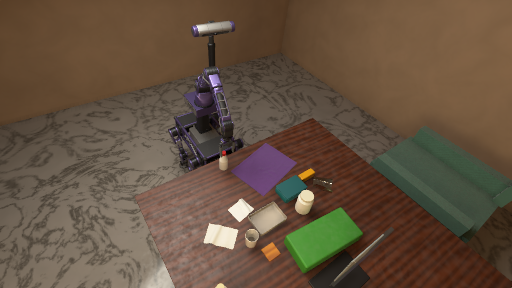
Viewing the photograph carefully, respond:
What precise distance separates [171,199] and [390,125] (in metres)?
3.062

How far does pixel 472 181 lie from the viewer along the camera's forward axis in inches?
90.15

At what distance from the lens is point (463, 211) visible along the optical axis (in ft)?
6.796

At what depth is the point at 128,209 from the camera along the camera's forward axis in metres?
2.389

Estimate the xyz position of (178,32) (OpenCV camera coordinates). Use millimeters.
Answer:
(-1027, -1478, 3466)

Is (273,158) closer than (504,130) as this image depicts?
Yes

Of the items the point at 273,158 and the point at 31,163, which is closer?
the point at 273,158

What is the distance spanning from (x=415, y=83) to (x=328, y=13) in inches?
60.67

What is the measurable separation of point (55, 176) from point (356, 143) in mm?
3320

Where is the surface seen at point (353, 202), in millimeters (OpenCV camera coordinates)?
(653, 392, 1751)

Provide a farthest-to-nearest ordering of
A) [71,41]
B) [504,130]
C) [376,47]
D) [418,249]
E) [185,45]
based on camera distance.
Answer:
[185,45] → [376,47] → [71,41] → [504,130] → [418,249]

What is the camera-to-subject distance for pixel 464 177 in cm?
232.8

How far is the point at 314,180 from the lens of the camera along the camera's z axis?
1.850 meters

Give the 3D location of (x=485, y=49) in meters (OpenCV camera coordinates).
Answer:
(2.138, -0.880, 2.436)

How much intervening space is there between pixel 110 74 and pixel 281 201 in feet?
9.343

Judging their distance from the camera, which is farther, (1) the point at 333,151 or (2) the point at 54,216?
(2) the point at 54,216

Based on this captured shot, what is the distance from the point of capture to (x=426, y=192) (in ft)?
6.623

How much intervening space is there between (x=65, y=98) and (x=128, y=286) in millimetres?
2433

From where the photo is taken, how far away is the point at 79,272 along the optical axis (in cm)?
199.4

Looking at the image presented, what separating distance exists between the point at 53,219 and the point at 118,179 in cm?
59.4

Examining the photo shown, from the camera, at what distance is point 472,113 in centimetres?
270.4

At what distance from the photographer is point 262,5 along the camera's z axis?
12.978 ft

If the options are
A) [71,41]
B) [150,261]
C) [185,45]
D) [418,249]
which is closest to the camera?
[418,249]
